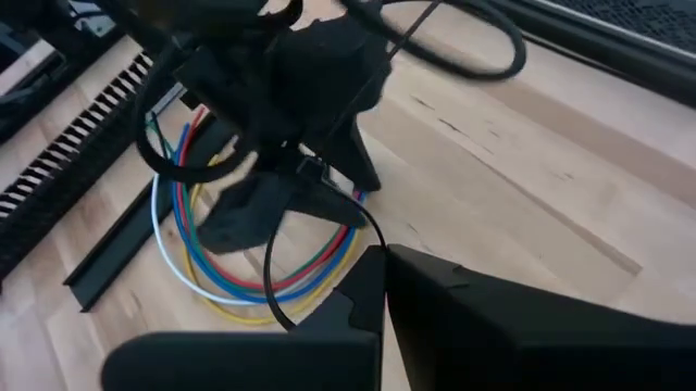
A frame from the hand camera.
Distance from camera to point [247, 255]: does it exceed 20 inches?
No
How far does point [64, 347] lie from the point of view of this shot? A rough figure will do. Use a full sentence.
Seen from the camera, point [64, 347] lies at a depth of 15 inches.
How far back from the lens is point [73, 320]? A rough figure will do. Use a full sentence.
In camera coordinates, point [73, 320] has a depth of 15 inches.
